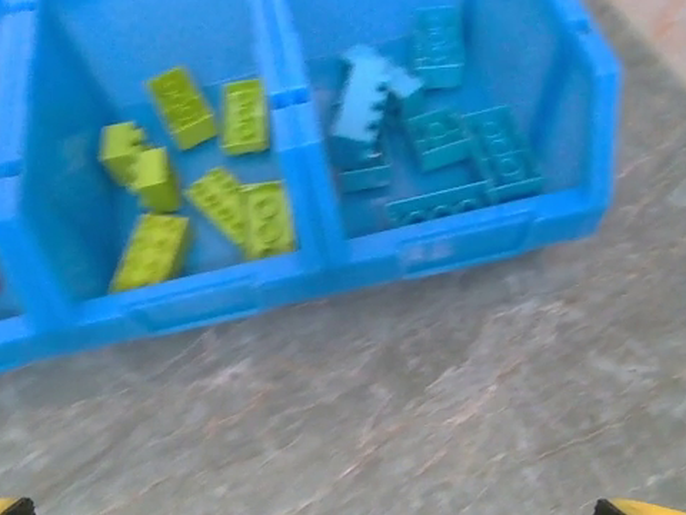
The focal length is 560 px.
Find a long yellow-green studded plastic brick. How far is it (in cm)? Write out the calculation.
Location: (185, 112)
Edges: (164, 119), (202, 97)
Size in pixels = √((202 - 164)² + (119 - 97)²) = 44 px
True size ≈ 3.3 cm
Distance = focal length · true size / size in pixels = 560 · 3.3 / 44 = 42.0 cm
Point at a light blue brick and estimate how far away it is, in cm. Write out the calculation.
Location: (439, 52)
Edges: (413, 47), (463, 47)
Size in pixels = 463 - 413 = 50 px
True size ≈ 3.6 cm
Distance = focal length · true size / size in pixels = 560 · 3.6 / 50 = 40.3 cm
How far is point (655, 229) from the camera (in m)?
0.339
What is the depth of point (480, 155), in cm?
35.8
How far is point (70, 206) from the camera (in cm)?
33.1
